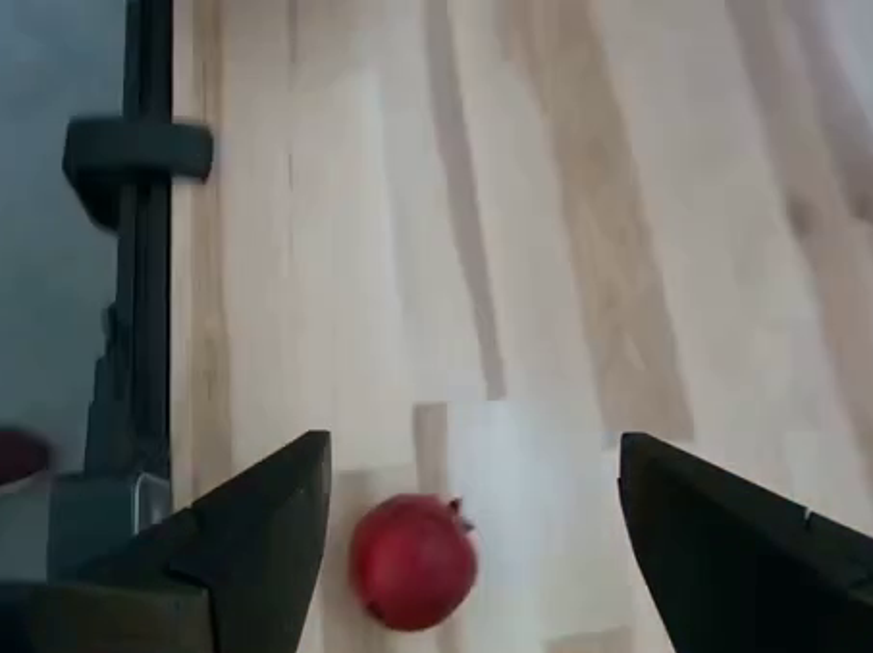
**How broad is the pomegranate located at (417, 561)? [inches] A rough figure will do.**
About 2 inches.

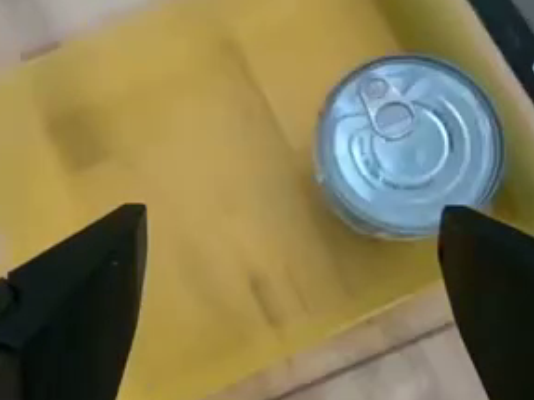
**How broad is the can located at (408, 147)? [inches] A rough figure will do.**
About 3 inches.

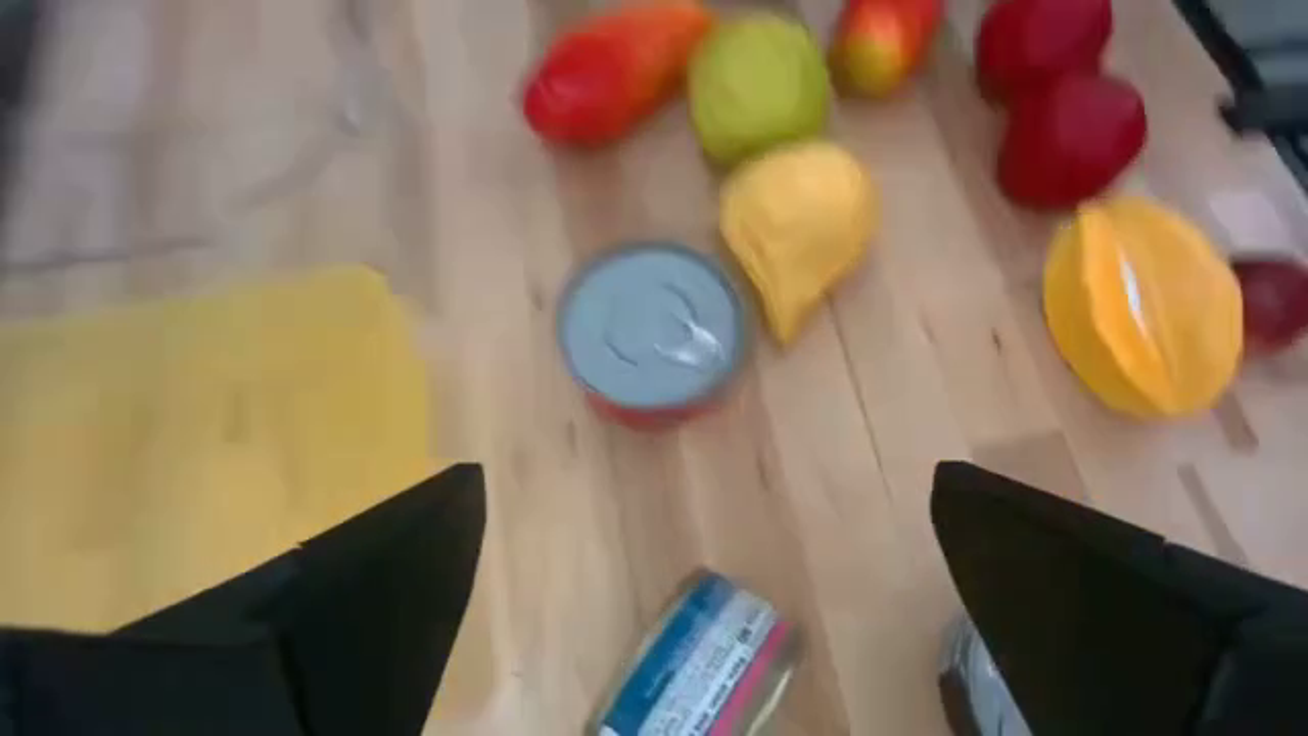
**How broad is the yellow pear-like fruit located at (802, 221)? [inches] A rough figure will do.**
About 3 inches.

